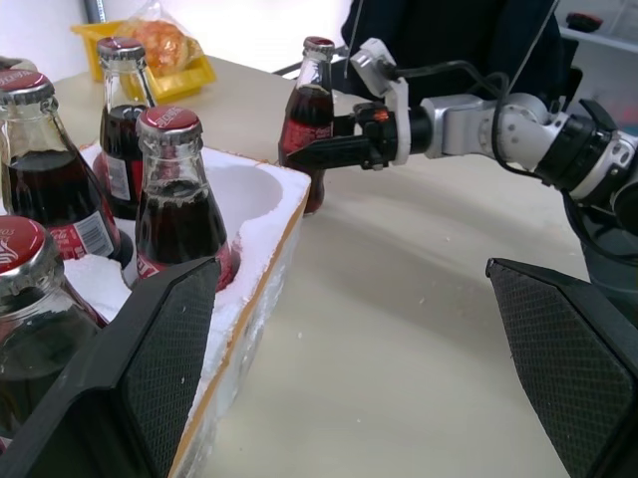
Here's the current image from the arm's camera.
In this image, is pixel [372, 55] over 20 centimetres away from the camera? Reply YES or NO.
YES
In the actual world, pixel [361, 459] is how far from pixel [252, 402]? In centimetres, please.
8.0 centimetres
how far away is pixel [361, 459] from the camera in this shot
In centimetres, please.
25.0 centimetres
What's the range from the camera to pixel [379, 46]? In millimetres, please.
368 millimetres
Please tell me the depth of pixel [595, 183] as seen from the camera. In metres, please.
0.339 metres
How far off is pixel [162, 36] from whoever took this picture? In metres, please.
0.592 metres
